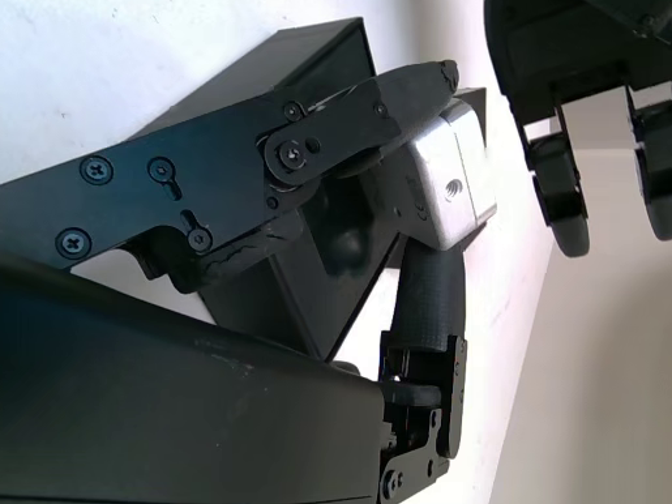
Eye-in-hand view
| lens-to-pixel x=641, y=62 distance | 221 millimeters |
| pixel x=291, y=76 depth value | 141 millimeters |
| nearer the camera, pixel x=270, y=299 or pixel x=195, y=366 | Pixel x=195, y=366 |
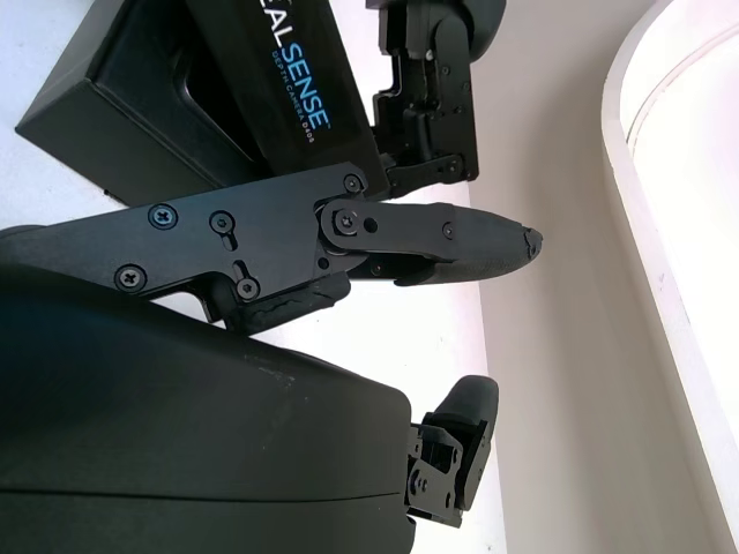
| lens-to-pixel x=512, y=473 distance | 650 millimeters |
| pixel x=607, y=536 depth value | 574 millimeters |
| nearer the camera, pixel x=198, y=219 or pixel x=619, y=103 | Pixel x=198, y=219 |
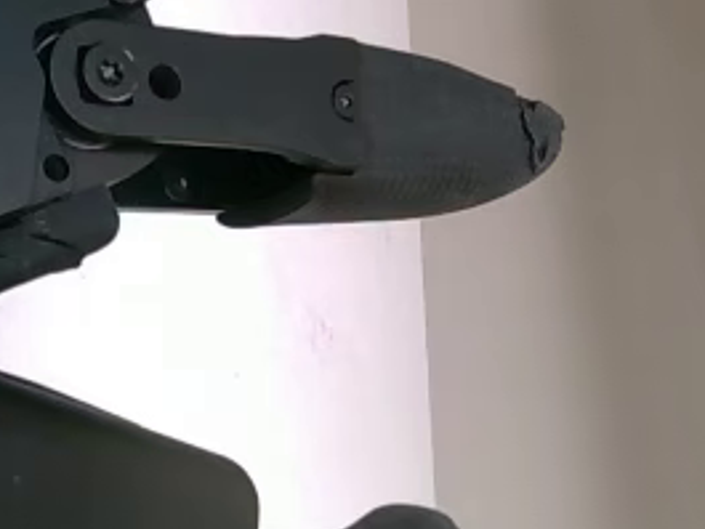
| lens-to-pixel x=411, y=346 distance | 621 millimeters |
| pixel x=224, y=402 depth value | 369 millimeters |
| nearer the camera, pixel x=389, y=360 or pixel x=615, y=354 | Pixel x=389, y=360 |
